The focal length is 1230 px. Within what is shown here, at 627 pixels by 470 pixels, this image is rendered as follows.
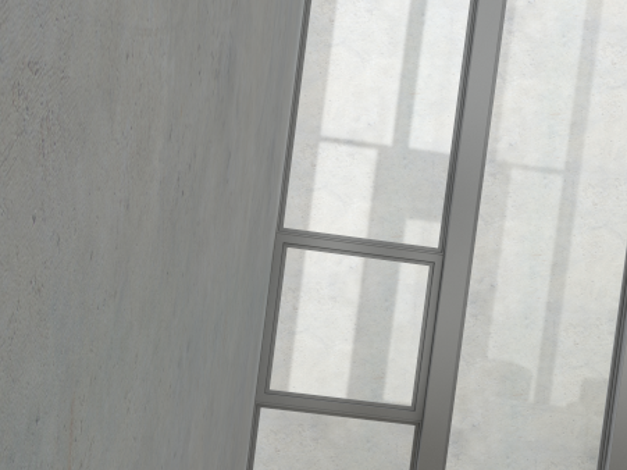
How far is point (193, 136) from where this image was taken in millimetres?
2158

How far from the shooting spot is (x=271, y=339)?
5.88 metres

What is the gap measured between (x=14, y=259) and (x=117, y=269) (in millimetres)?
504

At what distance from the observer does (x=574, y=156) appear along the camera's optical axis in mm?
5882

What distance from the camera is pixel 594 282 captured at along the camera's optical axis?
5.87 m

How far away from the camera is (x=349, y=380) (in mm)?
5879

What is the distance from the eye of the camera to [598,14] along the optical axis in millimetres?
5892

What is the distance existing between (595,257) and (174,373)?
12.9 ft

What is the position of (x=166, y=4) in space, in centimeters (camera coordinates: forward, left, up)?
(167, 19, 30)

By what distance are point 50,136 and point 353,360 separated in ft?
15.9

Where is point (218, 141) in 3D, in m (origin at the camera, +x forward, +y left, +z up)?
(2.60, 0.19, 0.19)

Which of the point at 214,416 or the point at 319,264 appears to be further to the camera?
the point at 319,264

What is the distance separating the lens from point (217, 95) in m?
2.46

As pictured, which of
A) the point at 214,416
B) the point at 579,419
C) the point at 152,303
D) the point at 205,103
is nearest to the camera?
the point at 152,303

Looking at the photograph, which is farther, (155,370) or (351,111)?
(351,111)

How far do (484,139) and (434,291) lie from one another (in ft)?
2.47

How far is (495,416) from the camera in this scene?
587cm

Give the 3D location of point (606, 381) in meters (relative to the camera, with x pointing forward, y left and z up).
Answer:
(5.87, -1.42, -0.71)

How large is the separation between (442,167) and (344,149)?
0.48m

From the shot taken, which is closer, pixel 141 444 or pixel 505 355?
pixel 141 444

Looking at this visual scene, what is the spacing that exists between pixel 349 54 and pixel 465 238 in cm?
102

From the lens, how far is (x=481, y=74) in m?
5.78

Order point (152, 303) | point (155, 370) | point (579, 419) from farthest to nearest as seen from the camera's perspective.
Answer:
point (579, 419)
point (155, 370)
point (152, 303)
